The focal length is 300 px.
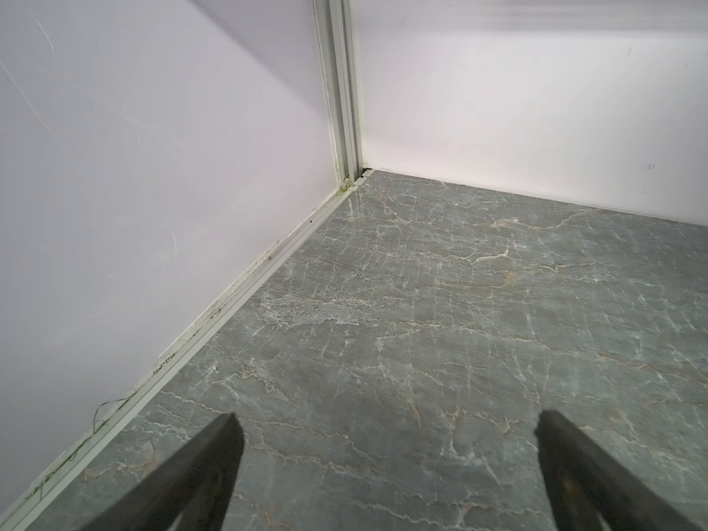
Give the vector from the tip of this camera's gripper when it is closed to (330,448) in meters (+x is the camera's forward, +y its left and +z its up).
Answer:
(0.098, 0.022, -0.058)

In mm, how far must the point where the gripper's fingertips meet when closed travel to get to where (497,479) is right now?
123

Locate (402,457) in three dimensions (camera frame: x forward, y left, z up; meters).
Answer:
(0.182, -0.031, -0.110)

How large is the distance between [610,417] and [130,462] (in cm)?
30.7

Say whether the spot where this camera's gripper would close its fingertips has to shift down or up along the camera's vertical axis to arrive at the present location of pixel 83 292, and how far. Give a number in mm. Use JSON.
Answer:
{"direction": "up", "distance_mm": 31}

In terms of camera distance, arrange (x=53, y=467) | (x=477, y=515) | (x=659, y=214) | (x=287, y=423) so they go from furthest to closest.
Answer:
(x=659, y=214) > (x=53, y=467) > (x=287, y=423) > (x=477, y=515)

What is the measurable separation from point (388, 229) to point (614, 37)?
297mm

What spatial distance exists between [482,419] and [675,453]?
11.0 centimetres

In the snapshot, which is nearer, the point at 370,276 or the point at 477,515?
the point at 477,515

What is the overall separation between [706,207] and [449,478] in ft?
1.381

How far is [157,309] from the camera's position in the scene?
297mm

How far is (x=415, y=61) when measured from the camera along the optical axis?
0.380 m

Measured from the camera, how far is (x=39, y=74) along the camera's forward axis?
202 millimetres

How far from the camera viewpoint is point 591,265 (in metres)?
0.272

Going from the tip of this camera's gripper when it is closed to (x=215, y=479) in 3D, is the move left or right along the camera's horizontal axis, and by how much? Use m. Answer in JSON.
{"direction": "left", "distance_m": 0.047}

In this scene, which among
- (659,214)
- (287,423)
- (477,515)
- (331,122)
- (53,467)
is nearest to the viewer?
(477,515)

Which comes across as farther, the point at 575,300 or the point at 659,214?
the point at 659,214

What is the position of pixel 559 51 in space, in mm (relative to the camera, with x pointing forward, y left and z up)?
(305, -227, 221)

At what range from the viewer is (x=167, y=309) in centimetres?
30.5

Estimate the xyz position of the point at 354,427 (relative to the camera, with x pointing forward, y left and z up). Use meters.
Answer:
(0.199, -0.001, -0.100)

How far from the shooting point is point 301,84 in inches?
15.33

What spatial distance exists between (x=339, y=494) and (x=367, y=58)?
17.94 inches

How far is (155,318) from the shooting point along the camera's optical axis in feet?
0.972

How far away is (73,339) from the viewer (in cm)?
24.7

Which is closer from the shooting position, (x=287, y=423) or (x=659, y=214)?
(x=287, y=423)

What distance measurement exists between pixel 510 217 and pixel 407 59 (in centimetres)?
23.6

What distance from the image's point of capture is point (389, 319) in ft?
0.844
